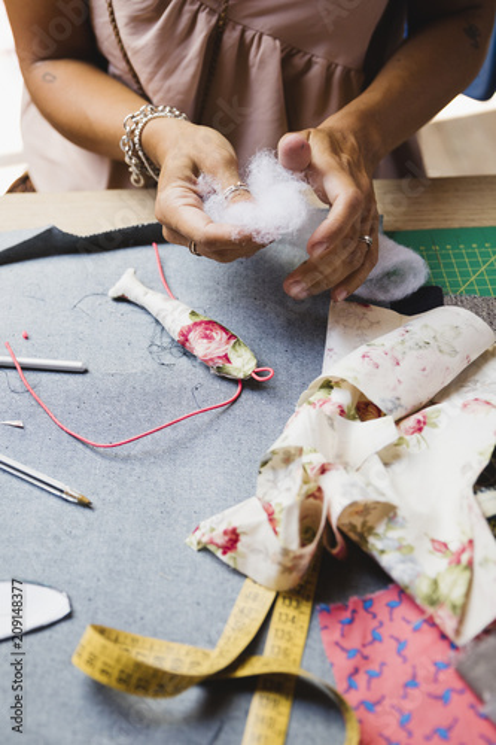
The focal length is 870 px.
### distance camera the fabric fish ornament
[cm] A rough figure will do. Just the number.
66

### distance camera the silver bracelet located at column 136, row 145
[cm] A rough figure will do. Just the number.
72

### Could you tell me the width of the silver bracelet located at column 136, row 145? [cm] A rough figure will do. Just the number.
7

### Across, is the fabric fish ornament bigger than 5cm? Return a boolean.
False

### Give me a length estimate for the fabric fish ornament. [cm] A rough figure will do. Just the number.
13

